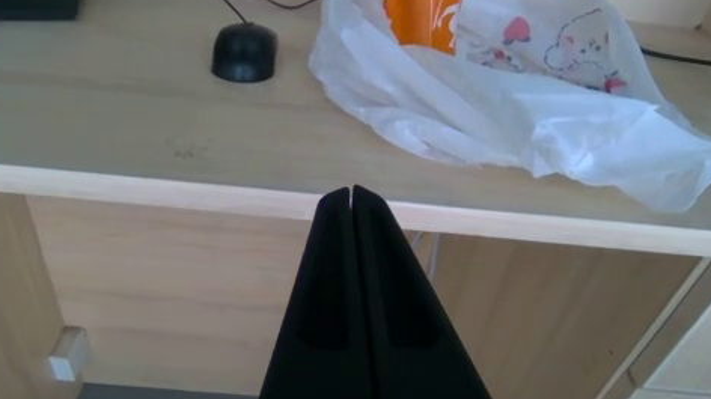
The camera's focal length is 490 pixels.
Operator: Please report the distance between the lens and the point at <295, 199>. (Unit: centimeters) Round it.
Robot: 27 centimeters
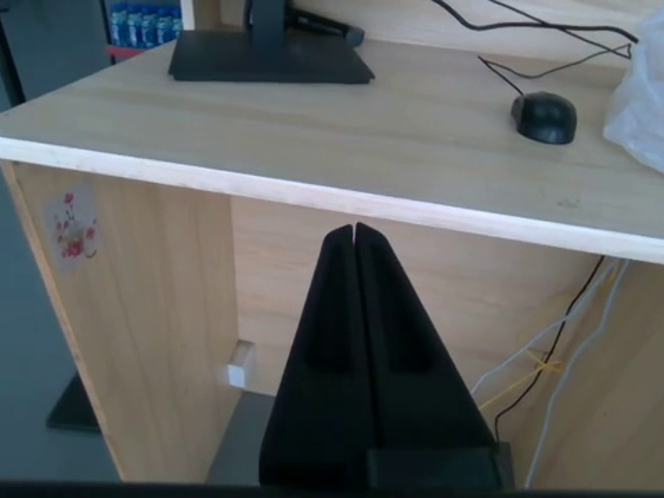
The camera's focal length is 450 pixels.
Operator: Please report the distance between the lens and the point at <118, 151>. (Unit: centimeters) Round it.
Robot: 33 centimeters
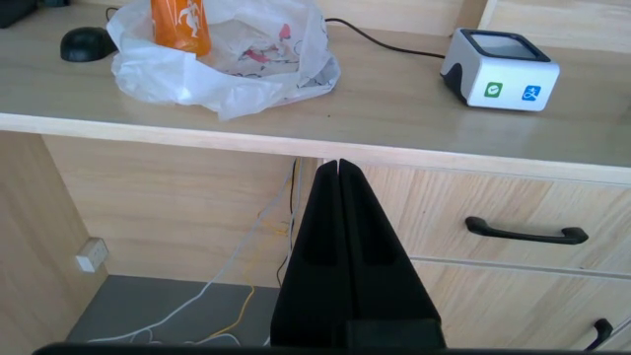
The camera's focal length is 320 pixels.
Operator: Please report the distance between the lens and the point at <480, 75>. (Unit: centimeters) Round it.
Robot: 37 centimeters
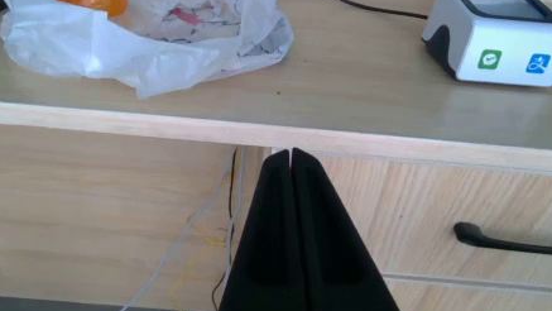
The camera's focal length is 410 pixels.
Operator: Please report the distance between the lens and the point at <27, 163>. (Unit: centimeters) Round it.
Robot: 84 centimeters
